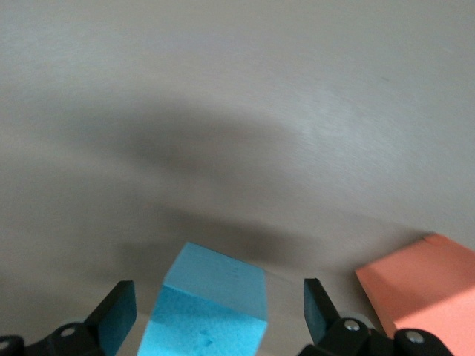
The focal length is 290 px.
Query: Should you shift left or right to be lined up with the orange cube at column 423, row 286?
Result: Right, no doubt.
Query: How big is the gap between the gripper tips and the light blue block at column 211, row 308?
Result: About 22 millimetres from the light blue block at column 211, row 308.
